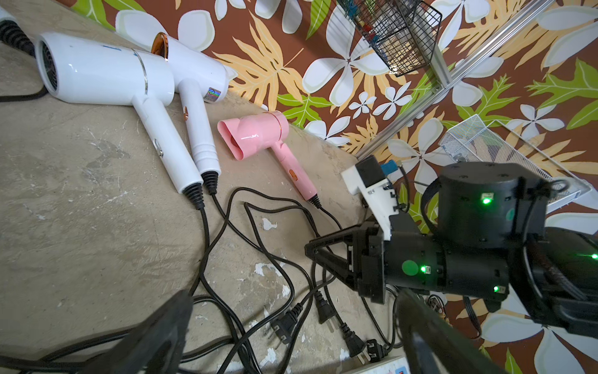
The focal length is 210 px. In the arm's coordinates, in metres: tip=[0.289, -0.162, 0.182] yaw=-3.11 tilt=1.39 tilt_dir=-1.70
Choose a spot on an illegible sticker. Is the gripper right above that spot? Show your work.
Illegible sticker: pixel (212, 95)
Going straight down, the gripper lands at: (171, 370)
Offset right in the image ≈ -0.097 m, after correcting for the viewing angle (in raw pixels, the point is right of the landing spot)
Offset up in the image ≈ 0.354 m
Image right, in the arm's axes = (cos(yaw), sin(yaw)) = (cos(-3.11), sin(-3.11)) = (-1.000, -0.032)
Image up, in the arm's axes = (-sin(yaw), cos(yaw)) = (0.032, -1.000)
Move = offset right × image right + offset up × image up = -0.097 × (-1.000, -0.032) + 0.354 × (0.032, -1.000) = (0.108, -0.351) m
Goal = tip + move = (0.289, -0.162) + (0.108, -0.351) = (0.397, -0.513) m
Distance to move = √(0.108² + (-0.351)²) = 0.367 m
Lined up (within 0.02 m)? 0.367 ≥ 0.02, so no
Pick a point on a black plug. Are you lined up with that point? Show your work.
Black plug: pixel (283, 325)
Going straight down, the gripper lands at: (171, 370)
Offset right in the image ≈ 0.106 m
Offset up in the image ≈ 0.049 m
Image right, in the arm's axes = (cos(yaw), sin(yaw)) = (cos(-3.11), sin(-3.11)) = (-1.000, -0.032)
Image up, in the arm's axes = (-sin(yaw), cos(yaw)) = (0.032, -1.000)
Move = offset right × image right + offset up × image up = 0.106 × (-1.000, -0.032) + 0.049 × (0.032, -1.000) = (-0.104, -0.052) m
Goal = tip + move = (0.289, -0.162) + (-0.104, -0.052) = (0.185, -0.214) m
Distance to move = √((-0.104)² + (-0.052)²) = 0.116 m
Lined up (within 0.02 m)? 0.116 ≥ 0.02, so no
